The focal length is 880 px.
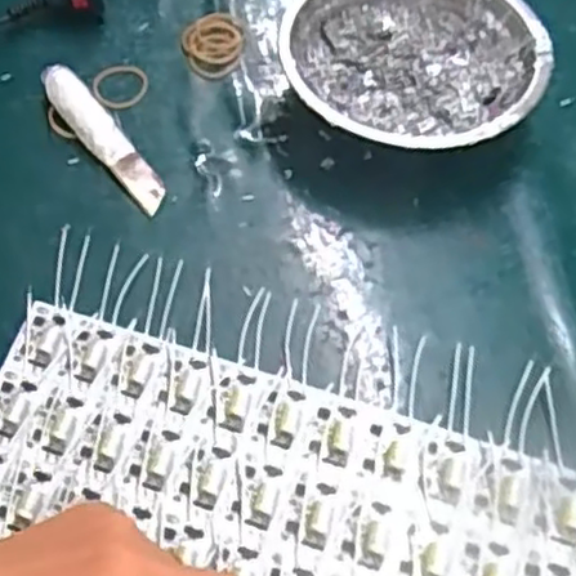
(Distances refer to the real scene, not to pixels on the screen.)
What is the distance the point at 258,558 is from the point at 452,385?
11.2 centimetres

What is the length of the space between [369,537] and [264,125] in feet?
0.710

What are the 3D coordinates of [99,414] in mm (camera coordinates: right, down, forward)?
(-83, 55, 381)

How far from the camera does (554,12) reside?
522mm

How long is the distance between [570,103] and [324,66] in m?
0.127

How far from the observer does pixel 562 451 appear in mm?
388

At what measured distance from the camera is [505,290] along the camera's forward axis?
1.390 ft

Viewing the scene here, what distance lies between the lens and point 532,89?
1.434 ft

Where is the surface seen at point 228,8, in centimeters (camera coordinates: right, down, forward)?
(-3.5, -16.4, 50.9)

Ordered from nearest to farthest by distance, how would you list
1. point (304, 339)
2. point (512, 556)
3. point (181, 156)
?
1. point (512, 556)
2. point (304, 339)
3. point (181, 156)

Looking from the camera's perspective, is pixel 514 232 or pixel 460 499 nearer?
pixel 460 499

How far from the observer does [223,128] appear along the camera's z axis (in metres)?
0.465

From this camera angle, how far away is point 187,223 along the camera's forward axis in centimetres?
43.5

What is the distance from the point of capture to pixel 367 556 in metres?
0.360

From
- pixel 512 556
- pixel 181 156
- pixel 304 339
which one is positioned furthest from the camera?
pixel 181 156

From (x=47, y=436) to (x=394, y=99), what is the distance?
24.9 cm

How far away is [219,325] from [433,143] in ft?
0.427

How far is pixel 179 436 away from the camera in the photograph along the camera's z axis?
37.9cm

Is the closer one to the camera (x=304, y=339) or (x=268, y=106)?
(x=304, y=339)

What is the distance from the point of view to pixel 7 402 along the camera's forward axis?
15.02 inches

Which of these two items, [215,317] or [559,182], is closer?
[215,317]

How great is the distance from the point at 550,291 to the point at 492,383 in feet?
0.187

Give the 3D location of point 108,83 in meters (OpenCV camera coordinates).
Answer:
(-0.100, -0.115, 0.477)
